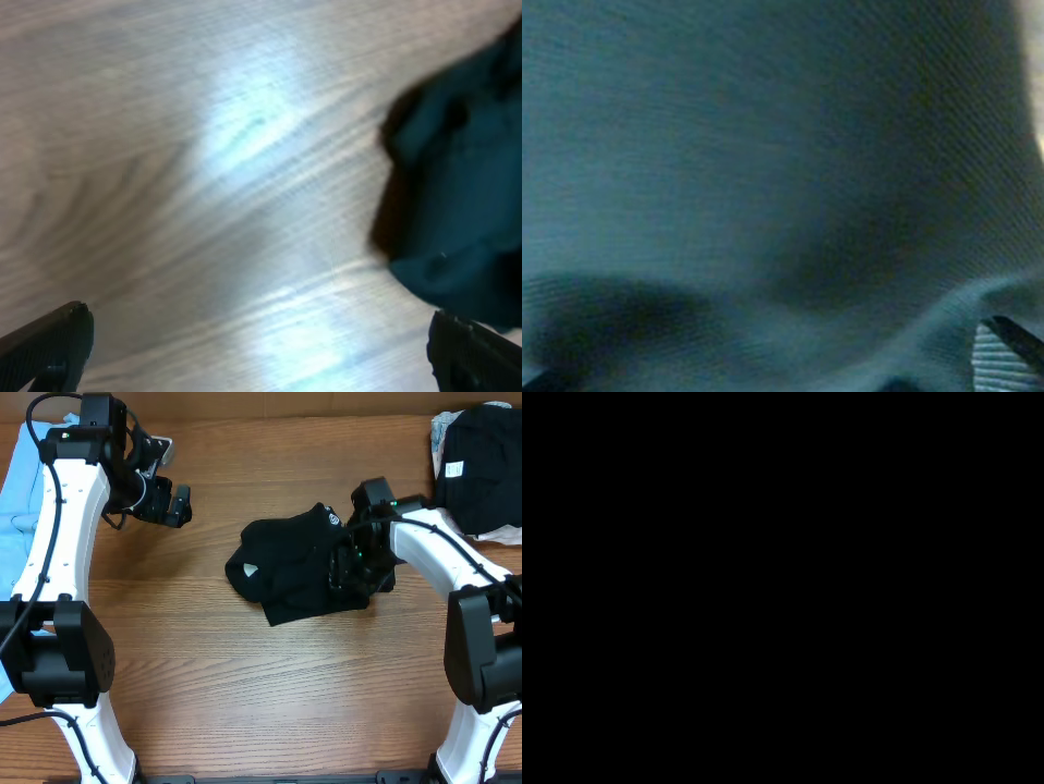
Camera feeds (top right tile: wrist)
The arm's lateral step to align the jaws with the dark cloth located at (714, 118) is 2 cm left.
